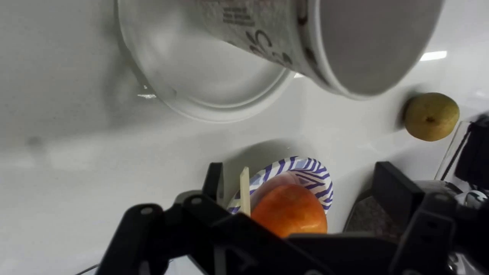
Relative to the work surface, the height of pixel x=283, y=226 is 0.046 m.
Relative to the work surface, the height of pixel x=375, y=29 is 0.095 m.
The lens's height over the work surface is 0.192 m.
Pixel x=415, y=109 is 0.018 m above the work surface.
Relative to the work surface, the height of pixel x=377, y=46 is 0.101 m.
